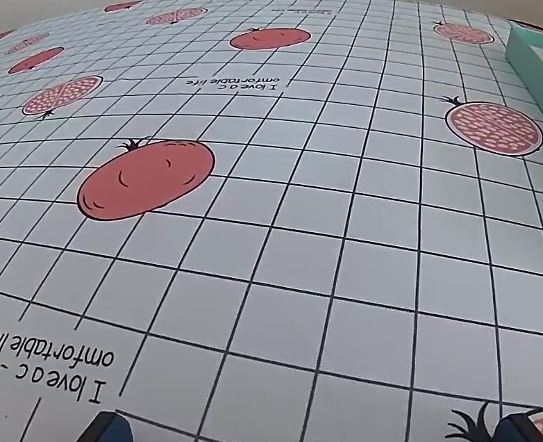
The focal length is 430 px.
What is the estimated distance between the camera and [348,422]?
108 mm

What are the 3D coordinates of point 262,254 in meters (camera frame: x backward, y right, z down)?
(-0.159, -0.003, 0.013)

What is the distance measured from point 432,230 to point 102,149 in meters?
0.183

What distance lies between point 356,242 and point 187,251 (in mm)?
65

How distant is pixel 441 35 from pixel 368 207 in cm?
29.2

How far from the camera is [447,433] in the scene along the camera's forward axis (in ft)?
0.333

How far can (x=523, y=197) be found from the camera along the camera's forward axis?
0.179m

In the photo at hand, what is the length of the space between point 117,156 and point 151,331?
0.404ft

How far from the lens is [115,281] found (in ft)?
0.508

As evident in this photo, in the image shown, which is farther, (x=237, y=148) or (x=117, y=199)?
(x=237, y=148)

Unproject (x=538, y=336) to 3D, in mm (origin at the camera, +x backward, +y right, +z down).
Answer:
(-122, 92, 37)

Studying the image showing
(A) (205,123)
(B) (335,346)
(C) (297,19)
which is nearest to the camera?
(B) (335,346)

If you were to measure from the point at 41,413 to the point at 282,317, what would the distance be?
88mm

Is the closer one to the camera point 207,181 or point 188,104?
point 207,181

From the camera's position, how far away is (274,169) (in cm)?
20.1

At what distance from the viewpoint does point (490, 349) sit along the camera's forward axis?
0.120 m

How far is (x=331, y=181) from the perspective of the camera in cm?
19.1

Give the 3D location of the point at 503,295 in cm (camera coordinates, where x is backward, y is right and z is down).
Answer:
(-13.6, 8.4, 2.5)

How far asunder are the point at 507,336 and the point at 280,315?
7.8cm

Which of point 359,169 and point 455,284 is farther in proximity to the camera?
point 359,169

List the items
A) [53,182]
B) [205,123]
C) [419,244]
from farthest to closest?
[205,123] > [53,182] > [419,244]

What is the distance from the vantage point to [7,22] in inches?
28.85

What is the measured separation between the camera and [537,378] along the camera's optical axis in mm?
110
